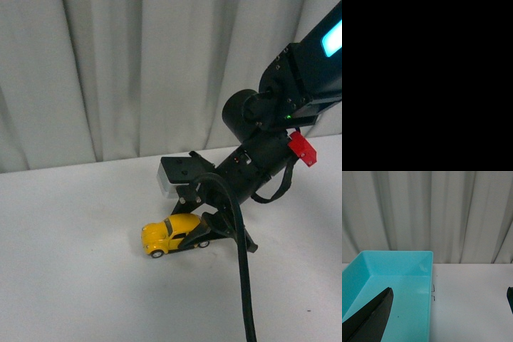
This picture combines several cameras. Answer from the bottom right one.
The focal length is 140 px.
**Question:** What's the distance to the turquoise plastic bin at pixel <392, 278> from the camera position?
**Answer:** 51.4 cm.

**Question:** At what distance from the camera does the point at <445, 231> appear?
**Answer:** 51.0 cm.

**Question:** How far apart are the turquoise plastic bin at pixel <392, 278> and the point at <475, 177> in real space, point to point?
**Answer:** 41.9 cm.

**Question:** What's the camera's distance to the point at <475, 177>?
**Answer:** 40.6 cm.

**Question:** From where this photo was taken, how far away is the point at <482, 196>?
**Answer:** 42.6 cm.

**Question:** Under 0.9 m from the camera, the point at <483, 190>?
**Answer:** Yes.

